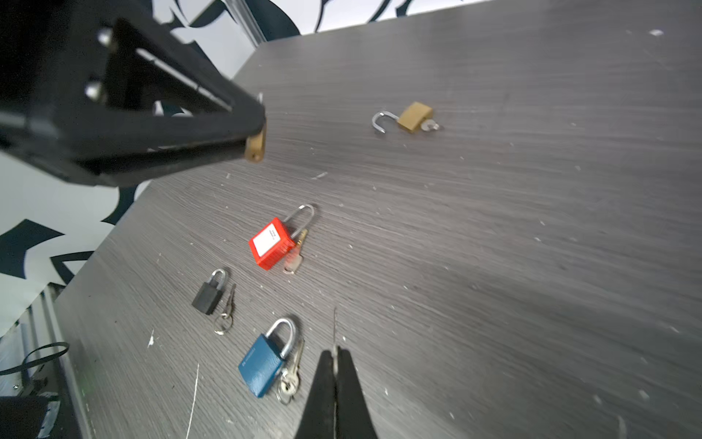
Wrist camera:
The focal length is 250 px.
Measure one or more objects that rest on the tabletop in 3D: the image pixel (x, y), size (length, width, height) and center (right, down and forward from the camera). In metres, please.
red padlock: [269, 246], [0.083, 0.036, 0.021], [-0.076, 0.016, 0.287] m

